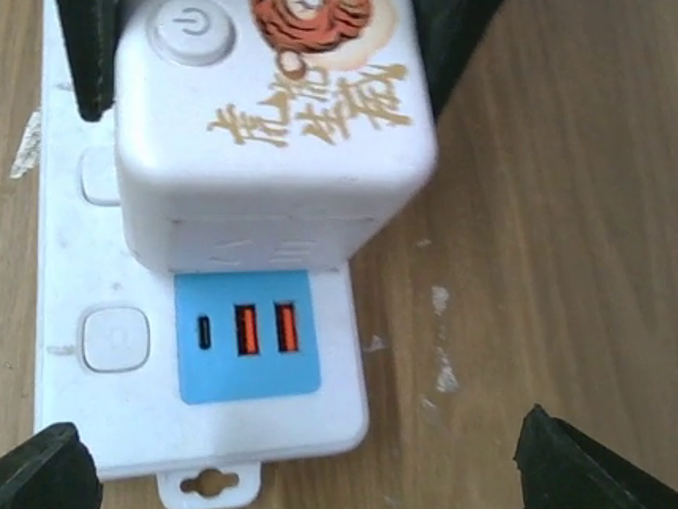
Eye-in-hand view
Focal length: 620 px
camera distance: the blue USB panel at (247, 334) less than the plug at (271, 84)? No
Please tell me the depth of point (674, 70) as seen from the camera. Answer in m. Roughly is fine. About 0.25m
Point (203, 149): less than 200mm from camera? Yes
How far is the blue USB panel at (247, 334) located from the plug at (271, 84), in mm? About 68mm
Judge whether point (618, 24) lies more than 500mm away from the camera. No
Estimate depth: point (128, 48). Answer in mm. About 102mm
